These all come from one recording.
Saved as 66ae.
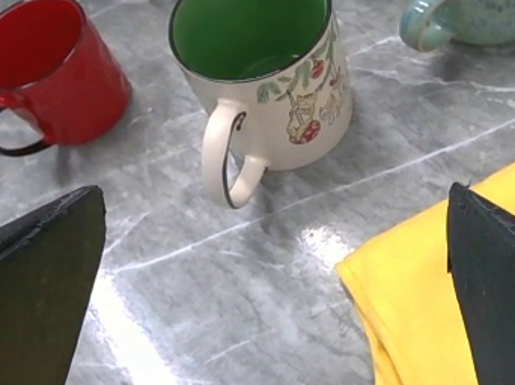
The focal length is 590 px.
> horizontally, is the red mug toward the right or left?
Left
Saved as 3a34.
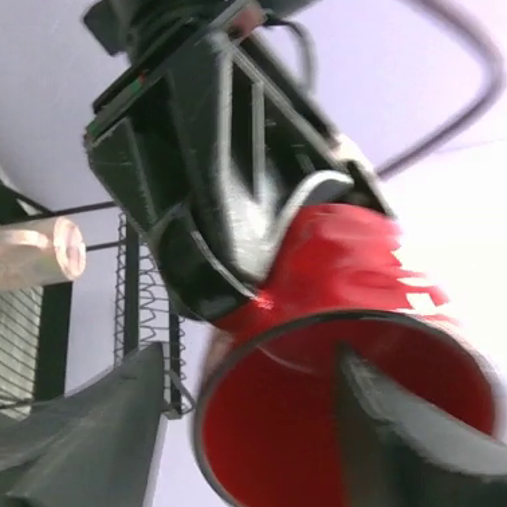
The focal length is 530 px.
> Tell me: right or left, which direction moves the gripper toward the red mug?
Right
